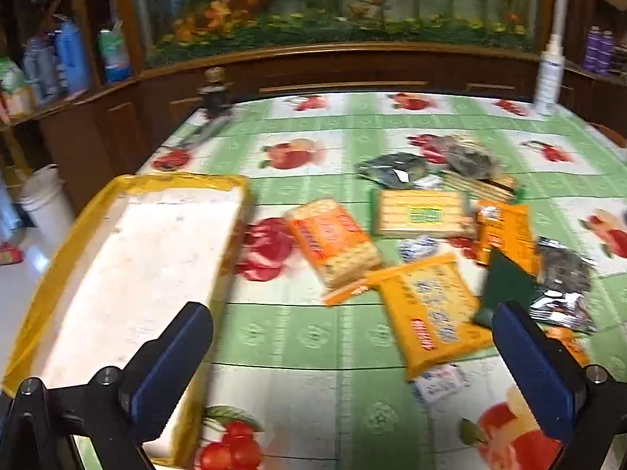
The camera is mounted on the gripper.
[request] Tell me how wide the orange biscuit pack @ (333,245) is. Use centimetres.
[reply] 5.7 centimetres
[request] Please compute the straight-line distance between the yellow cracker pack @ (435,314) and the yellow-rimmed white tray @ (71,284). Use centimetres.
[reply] About 34.8 centimetres apart.
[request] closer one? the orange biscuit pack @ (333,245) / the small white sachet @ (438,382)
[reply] I'd say the small white sachet.
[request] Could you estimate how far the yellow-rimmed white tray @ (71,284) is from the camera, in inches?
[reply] Its depth is about 9.6 inches.
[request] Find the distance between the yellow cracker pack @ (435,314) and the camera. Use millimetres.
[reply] Somewhere near 229 millimetres.
